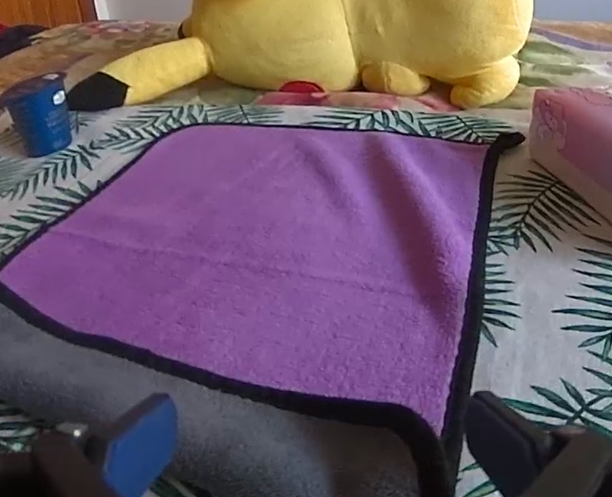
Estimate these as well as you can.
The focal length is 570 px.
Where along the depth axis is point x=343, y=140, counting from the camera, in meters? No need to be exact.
roughly 0.43 meters
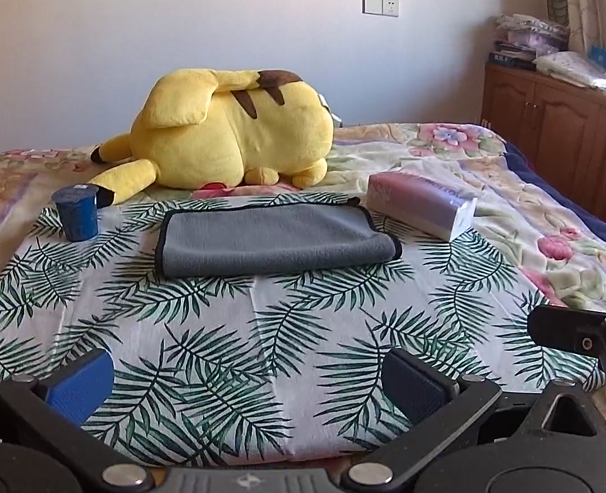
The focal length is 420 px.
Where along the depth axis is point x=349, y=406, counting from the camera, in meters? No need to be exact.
roughly 0.30 meters
